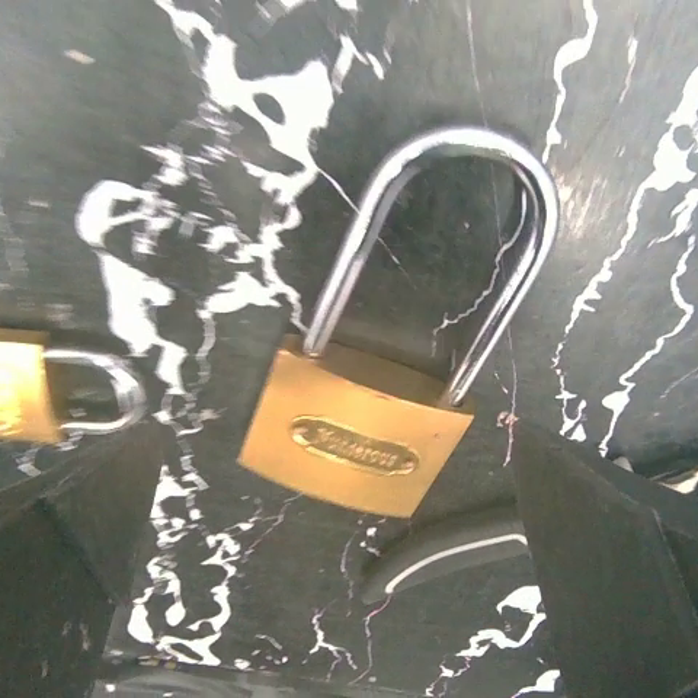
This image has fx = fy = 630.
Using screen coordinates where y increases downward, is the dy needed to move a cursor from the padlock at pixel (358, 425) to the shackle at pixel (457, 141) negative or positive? Negative.
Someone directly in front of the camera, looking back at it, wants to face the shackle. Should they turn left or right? Left.
